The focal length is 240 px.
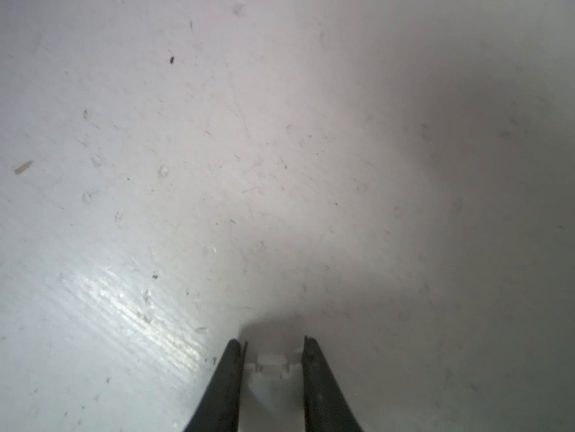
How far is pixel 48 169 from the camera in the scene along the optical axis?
9.0cm

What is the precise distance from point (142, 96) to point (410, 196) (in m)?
0.116

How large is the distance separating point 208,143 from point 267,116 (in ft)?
0.086

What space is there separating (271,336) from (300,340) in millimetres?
12

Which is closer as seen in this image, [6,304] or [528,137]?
[6,304]

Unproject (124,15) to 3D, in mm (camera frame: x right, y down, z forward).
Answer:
(-66, -76, 93)

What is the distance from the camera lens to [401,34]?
0.343ft

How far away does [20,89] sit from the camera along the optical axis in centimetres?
8.9

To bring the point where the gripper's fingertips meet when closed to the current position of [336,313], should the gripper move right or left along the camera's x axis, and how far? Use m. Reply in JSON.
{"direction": "right", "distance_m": 0.027}

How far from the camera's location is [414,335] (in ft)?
0.341

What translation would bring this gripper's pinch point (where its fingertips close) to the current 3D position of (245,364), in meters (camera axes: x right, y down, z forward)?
(-0.010, 0.007, 0.003)

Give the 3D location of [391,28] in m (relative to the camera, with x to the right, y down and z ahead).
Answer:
(0.044, -0.074, 0.104)

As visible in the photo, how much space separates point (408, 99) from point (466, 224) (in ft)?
0.178

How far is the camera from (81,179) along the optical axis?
91 millimetres

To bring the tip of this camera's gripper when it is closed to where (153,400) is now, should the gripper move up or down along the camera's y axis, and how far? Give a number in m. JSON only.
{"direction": "down", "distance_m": 0.020}

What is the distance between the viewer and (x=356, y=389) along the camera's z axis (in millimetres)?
102

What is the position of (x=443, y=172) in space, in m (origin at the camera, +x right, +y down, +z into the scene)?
(0.065, -0.017, 0.105)

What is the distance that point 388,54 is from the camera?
0.104 m

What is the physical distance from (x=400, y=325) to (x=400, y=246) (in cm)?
3.0

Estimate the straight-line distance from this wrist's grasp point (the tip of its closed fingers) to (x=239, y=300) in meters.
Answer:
0.021

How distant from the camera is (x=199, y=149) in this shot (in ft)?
0.312

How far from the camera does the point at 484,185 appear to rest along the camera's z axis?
107mm

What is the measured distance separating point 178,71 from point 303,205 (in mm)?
72
